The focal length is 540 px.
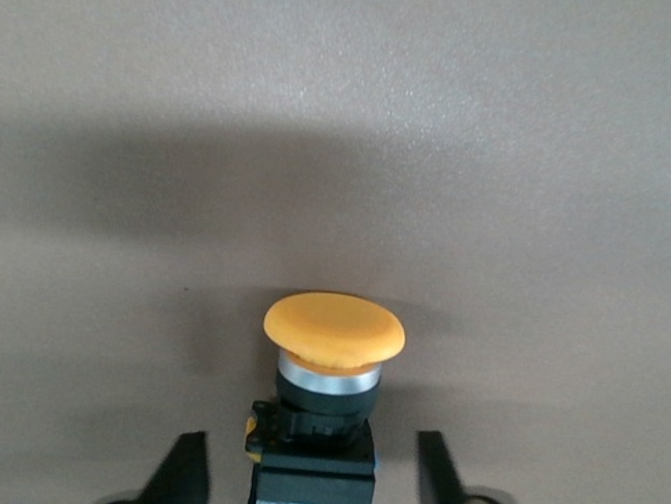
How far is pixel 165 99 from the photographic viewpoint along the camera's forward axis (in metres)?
0.149

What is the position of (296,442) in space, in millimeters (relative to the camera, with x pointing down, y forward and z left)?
(53, 148, 11)

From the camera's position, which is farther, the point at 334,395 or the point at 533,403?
the point at 533,403

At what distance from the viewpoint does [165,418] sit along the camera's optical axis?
169mm

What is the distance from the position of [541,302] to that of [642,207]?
0.043 metres

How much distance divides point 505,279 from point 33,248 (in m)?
0.141

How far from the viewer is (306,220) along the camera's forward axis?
0.159 m

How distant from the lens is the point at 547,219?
0.536ft

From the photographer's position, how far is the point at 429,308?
16.7 centimetres

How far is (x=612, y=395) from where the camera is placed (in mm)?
178

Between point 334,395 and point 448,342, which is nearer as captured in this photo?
point 334,395

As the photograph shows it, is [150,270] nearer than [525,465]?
Yes

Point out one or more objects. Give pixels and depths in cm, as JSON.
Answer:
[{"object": "button", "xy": [323, 416], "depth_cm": 14.5}]

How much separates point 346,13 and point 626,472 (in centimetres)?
17.9

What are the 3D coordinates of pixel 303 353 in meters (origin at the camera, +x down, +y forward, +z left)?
(0.027, 0.140, 0.008)

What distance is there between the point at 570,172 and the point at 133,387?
149 millimetres

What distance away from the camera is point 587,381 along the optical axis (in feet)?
0.578

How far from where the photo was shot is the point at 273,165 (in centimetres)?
15.5
